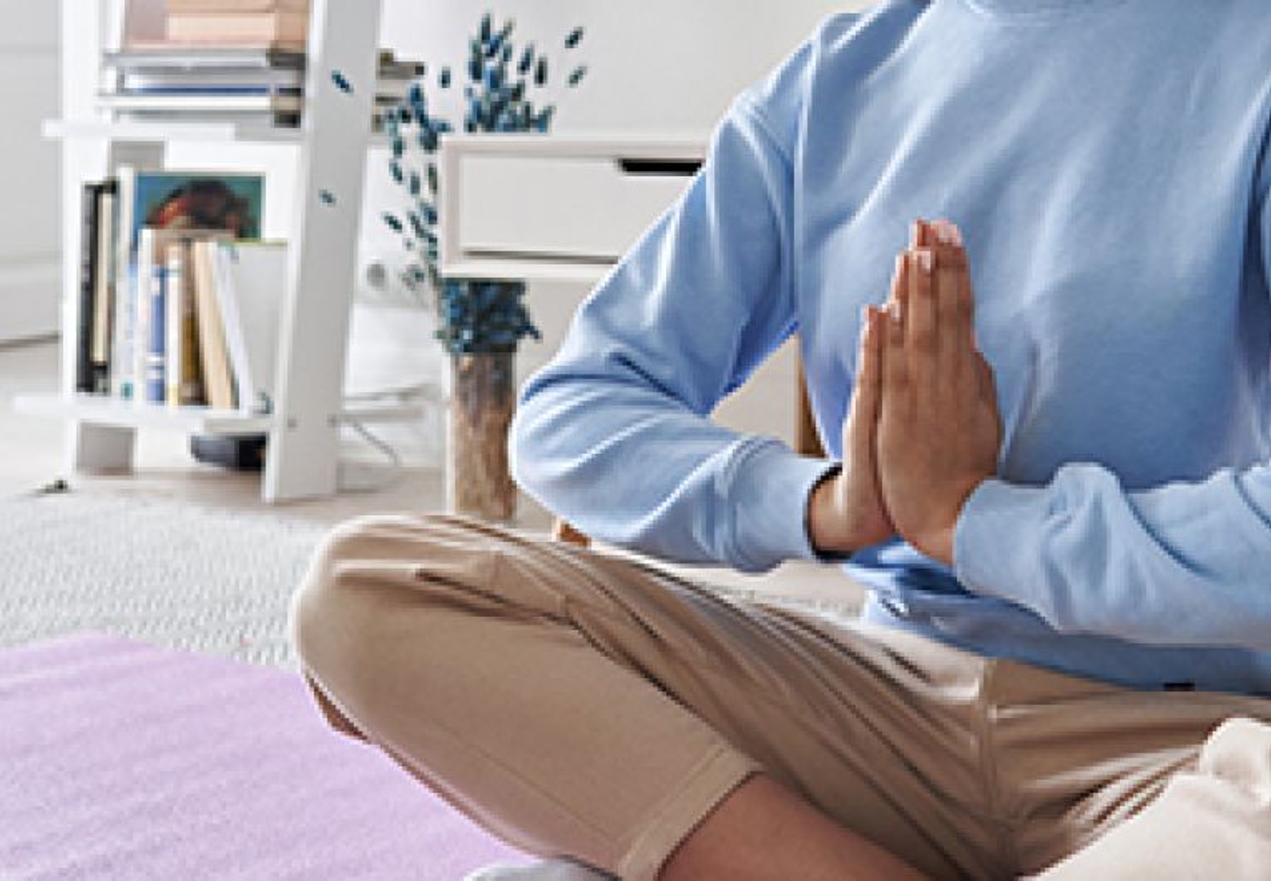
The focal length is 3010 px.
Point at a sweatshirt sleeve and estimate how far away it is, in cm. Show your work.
Pixel: (678, 373)
Endpoints: (638, 549), (748, 93)
Span in pixels = √((748 − 638)² + (549 − 93)²) = 469 px
Physical span ≈ 34.5 cm
Depth = focal length × physical span / span in pixels = 3010 × 34.5 / 469 = 221.4 cm
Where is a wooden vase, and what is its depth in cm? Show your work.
Pixel: (480, 436)
Endpoints: (480, 517), (482, 353)
Span in pixels = √((482 − 480)² + (517 − 353)²) = 164 px
Physical span ≈ 19.8 cm
Depth = focal length × physical span / span in pixels = 3010 × 19.8 / 164 = 363.4 cm
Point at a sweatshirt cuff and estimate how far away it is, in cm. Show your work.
Pixel: (773, 506)
Endpoints: (761, 570), (783, 444)
Span in pixels = √((783 − 761)² + (570 − 444)²) = 128 px
Physical span ≈ 8.9 cm
Depth = focal length × physical span / span in pixels = 3010 × 8.9 / 128 = 209.3 cm
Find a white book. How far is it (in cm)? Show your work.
Pixel: (142, 313)
Endpoints: (138, 404), (147, 228)
Span in pixels = √((147 − 138)² + (404 − 228)²) = 176 px
Physical span ≈ 22.3 cm
Depth = focal length × physical span / span in pixels = 3010 × 22.3 / 176 = 381.4 cm
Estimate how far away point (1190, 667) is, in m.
2.092
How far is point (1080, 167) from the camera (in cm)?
211.1
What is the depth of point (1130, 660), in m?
2.093
